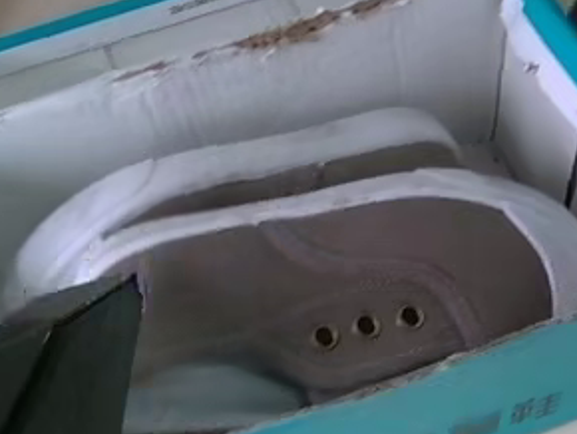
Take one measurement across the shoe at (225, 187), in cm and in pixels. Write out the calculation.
True span ≈ 13.8 cm
Edges: (16, 255), (436, 119)
Span in the image = √((436 − 16)² + (255 − 119)²) = 441 px
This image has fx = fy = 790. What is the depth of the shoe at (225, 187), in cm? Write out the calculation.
Distance = focal length × true span / span in the image = 790 × 13.8 / 441 = 24.7 cm
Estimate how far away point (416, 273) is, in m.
0.22
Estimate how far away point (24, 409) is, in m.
0.07
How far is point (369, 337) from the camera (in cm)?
21.9
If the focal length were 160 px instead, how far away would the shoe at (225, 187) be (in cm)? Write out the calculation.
Distance = focal length × true span / span in the image = 160 × 13.8 / 441 = 5.0 cm
